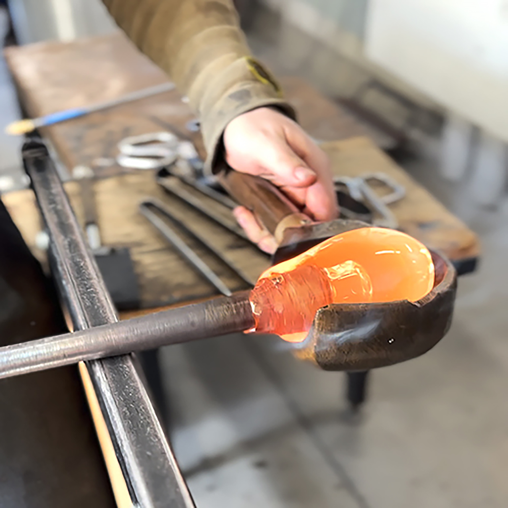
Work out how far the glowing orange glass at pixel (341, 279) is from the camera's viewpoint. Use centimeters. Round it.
Its depth is about 76 centimeters.
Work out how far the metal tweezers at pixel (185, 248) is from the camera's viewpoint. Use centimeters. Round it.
Its depth is about 109 centimeters.
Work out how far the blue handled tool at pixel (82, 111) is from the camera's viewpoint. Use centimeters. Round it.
Its depth is about 143 centimeters.
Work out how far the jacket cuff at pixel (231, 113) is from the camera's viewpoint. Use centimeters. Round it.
Its depth is about 97 centimeters.
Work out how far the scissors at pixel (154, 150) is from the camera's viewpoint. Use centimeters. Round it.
Its depth is about 131 centimeters.
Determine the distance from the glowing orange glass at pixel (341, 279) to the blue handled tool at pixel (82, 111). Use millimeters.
About 805 millimeters, straight-line.
